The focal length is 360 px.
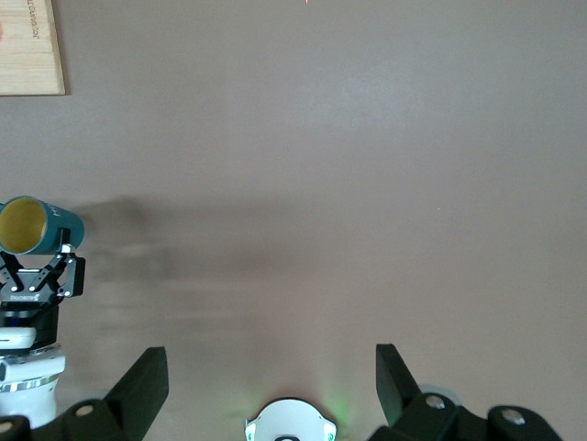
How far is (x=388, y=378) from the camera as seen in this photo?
128 mm

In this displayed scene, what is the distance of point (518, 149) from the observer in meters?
0.600

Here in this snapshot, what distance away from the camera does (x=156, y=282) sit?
67.4 cm

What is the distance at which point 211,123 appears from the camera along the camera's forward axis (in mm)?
605

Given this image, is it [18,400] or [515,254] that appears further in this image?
[515,254]

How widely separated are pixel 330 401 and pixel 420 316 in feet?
0.842

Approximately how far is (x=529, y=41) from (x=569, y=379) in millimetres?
637

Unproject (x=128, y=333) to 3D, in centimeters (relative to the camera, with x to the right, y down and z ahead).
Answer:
(-33.2, 22.0, 70.1)

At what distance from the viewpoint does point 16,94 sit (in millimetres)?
595

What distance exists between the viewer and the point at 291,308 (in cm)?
67.9

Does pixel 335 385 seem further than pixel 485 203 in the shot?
Yes

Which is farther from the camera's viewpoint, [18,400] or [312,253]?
[312,253]

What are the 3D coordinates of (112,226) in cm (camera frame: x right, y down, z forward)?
(-33.8, 0.8, 65.1)

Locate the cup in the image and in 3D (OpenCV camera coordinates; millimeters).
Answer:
(32, 226), at (-376, 6, 501)

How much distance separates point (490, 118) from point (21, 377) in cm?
77.1

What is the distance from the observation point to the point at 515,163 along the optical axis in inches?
23.85

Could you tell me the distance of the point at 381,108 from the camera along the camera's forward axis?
59.1 centimetres

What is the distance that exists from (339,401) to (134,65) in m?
0.735
